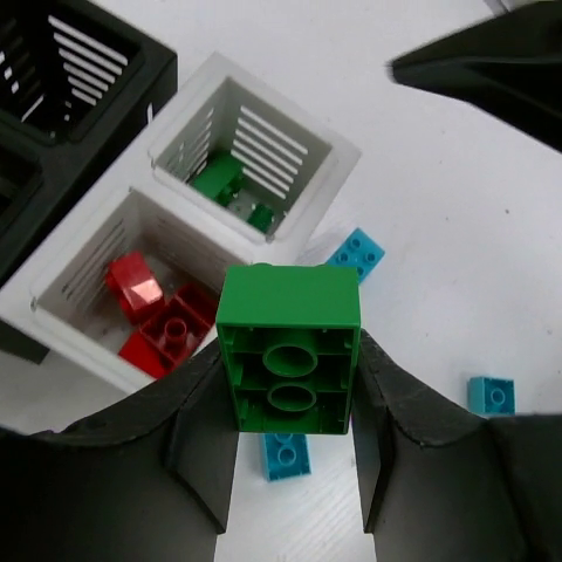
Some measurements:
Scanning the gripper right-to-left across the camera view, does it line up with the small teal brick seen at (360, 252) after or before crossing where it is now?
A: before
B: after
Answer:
A
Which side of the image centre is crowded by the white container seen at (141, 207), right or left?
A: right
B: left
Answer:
B
